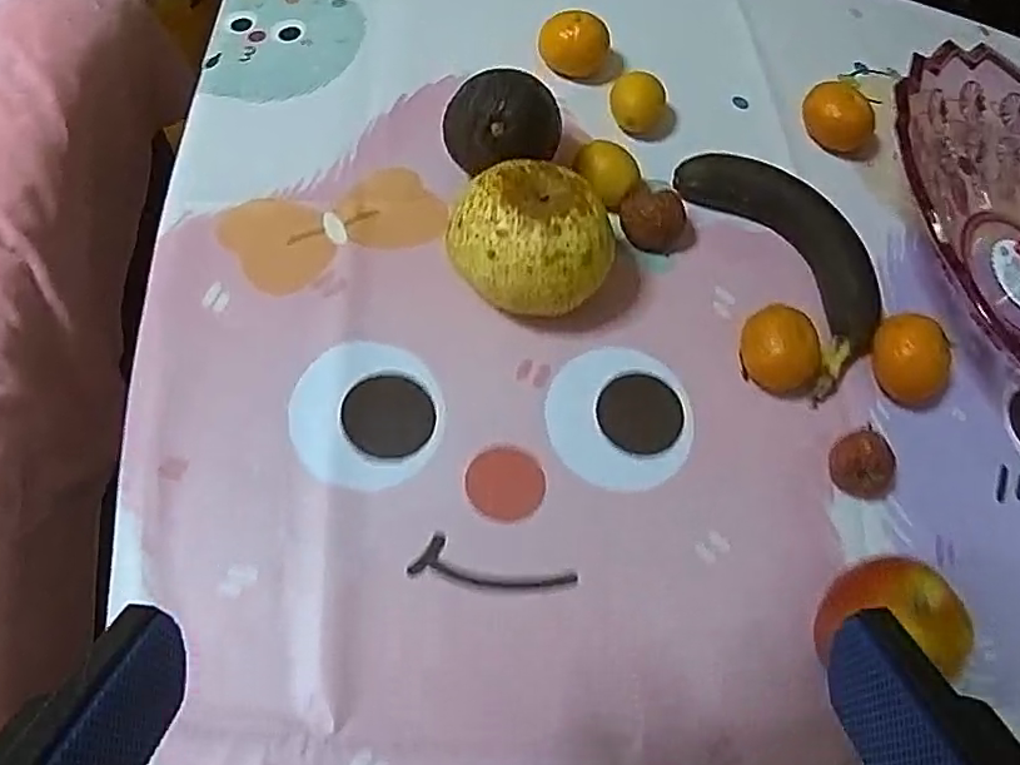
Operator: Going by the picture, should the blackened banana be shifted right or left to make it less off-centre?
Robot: left
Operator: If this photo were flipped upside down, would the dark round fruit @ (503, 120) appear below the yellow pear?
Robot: yes
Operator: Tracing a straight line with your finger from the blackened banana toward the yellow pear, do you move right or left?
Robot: left
